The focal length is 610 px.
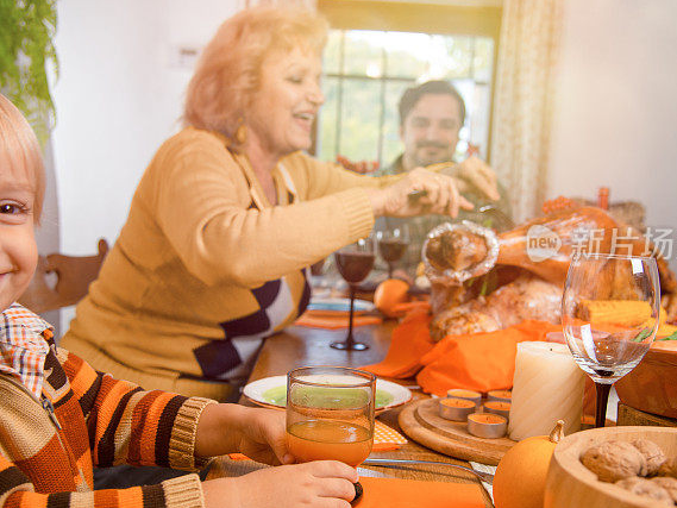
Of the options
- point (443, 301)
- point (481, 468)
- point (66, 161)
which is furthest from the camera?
point (66, 161)

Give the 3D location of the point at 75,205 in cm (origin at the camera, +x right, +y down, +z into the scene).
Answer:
(-93, -17, 213)

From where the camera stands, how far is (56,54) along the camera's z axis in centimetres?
182

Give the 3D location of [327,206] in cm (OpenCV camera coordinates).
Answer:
(-2, -9, 111)

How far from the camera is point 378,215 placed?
1243 millimetres

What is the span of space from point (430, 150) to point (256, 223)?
80.6 inches

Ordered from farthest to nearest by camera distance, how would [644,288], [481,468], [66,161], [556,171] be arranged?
[556,171] → [66,161] → [481,468] → [644,288]

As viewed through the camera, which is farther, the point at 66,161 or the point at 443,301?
the point at 66,161

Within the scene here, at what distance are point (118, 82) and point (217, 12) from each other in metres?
0.43

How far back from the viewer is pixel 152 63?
202 centimetres

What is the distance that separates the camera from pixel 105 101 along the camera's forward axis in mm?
2117

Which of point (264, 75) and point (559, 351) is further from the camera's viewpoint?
point (264, 75)

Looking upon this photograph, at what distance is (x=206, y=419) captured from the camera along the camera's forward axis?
68cm

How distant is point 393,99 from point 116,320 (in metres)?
2.11

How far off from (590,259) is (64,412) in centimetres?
55

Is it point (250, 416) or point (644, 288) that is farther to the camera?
point (250, 416)

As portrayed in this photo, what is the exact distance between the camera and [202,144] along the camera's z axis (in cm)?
121

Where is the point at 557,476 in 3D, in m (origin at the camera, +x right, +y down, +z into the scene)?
(0.12, 0.12, 0.34)

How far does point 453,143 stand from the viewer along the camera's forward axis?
301 centimetres

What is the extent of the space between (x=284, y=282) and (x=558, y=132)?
1873 mm

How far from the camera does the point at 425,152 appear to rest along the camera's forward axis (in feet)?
9.72

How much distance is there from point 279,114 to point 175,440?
0.89m

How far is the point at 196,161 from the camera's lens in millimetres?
1171
